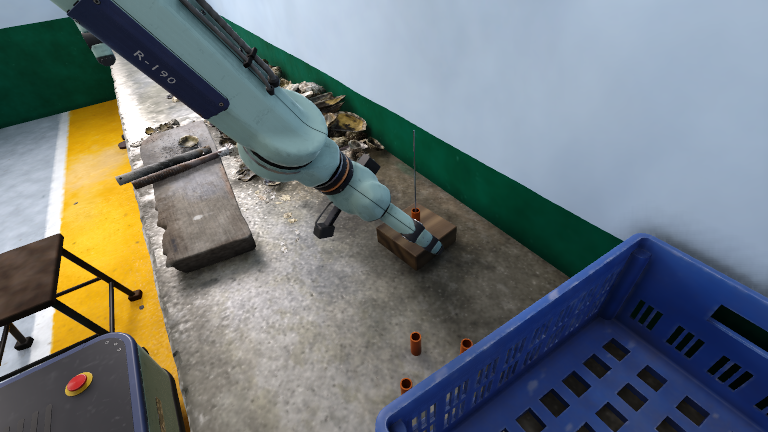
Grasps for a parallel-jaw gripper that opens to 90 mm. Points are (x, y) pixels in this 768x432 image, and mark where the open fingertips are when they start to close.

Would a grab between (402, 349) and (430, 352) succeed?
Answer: Yes

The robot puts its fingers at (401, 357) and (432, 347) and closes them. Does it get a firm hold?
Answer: Yes

